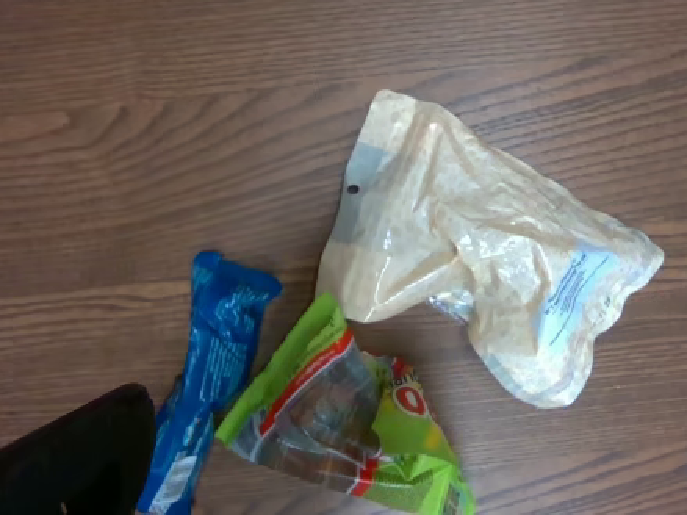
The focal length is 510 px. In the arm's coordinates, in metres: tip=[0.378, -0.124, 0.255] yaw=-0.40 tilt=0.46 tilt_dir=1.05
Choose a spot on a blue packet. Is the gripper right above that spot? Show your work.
Blue packet: at (233, 290)
Spot straight below the gripper: (393, 291)
Error right in the image ~ -0.100 m
Error up in the image ~ -0.001 m
Image right, in the arm's axes = (cos(yaw), sin(yaw)) = (cos(-0.40), sin(-0.40)) = (0.921, -0.389)
Image up, in the arm's axes = (-sin(yaw), cos(yaw)) = (0.389, 0.921)
Move = error right * image right + error up * image up = -0.100 * (0.921, -0.389) + (-0.001) * (0.389, 0.921) = (-0.092, 0.038) m
New position = tip + move = (0.378, -0.124) + (-0.092, 0.038) = (0.286, -0.086) m
Length of the move = sqrt((-0.092)**2 + 0.038**2) = 0.100 m
Lined up (within 0.02 m)? 0.100 >= 0.02, so no
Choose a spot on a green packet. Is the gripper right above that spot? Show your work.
Green packet: at (330, 421)
Spot straight below the gripper: (393, 291)
Error right in the image ~ -0.036 m
Error up in the image ~ -0.074 m
Image right, in the arm's axes = (cos(yaw), sin(yaw)) = (cos(-0.40), sin(-0.40)) = (0.921, -0.389)
Image up, in the arm's axes = (-sin(yaw), cos(yaw)) = (0.389, 0.921)
Move = error right * image right + error up * image up = -0.036 * (0.921, -0.389) + (-0.074) * (0.389, 0.921) = (-0.062, -0.054) m
New position = tip + move = (0.378, -0.124) + (-0.062, -0.054) = (0.316, -0.178) m
Length of the move = sqrt((-0.062)**2 + (-0.054)**2) = 0.082 m
Lined up (within 0.02 m)? 0.082 >= 0.02, so no
